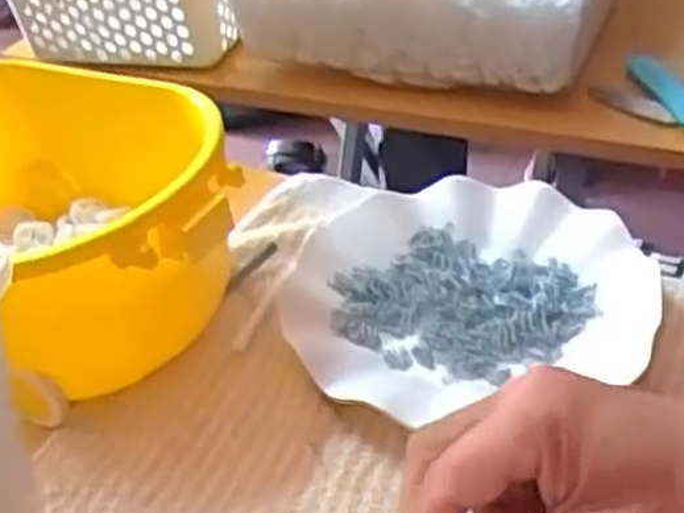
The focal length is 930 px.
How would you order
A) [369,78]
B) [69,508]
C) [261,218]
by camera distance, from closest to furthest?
[69,508] < [261,218] < [369,78]

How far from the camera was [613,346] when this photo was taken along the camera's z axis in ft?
1.423

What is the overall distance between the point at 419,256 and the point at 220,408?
137mm

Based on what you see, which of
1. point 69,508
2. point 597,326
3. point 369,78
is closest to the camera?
point 69,508

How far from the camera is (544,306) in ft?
1.522

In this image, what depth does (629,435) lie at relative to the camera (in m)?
0.291

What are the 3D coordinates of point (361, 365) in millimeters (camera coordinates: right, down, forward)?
(10, 53, 446)

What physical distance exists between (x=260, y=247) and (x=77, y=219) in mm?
110

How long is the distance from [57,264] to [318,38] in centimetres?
36.5

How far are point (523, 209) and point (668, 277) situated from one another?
89 mm

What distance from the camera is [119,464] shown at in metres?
0.427

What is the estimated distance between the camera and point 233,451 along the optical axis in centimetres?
42.5

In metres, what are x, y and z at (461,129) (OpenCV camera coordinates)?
(0.087, -0.092, 0.668)

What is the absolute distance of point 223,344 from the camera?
0.487 metres

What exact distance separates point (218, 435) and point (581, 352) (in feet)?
0.579

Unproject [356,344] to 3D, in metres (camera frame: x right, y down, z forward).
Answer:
(0.007, 0.044, 0.458)

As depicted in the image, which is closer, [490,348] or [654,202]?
[490,348]

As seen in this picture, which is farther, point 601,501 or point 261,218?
point 261,218

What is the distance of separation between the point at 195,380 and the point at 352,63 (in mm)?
321

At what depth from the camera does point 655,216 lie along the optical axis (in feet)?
4.838

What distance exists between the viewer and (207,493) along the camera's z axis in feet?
1.339

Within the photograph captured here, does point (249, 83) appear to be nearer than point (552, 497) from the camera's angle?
No

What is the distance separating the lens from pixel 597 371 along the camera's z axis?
1.398 ft
